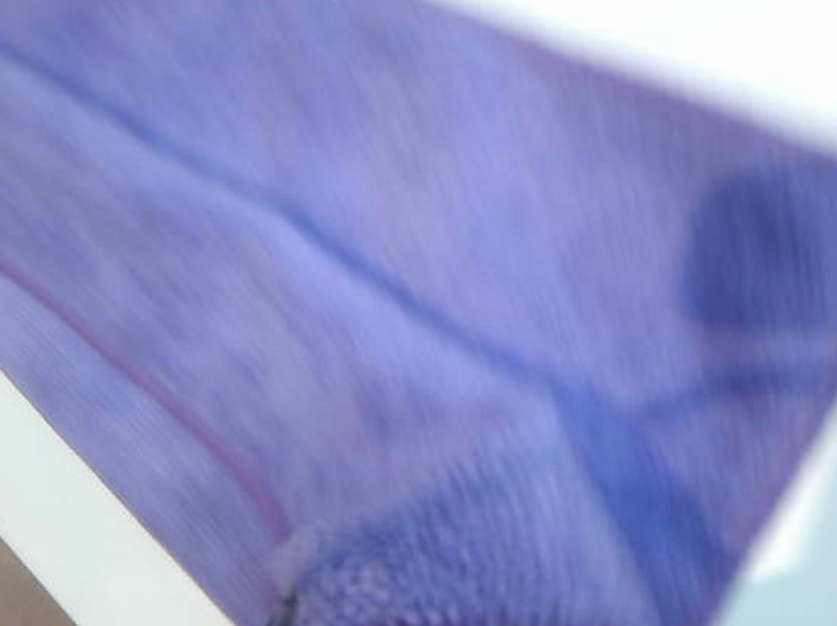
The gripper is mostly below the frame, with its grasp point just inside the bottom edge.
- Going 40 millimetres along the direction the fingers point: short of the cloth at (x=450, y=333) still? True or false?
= true
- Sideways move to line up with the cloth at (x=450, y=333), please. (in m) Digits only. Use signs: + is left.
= -0.022
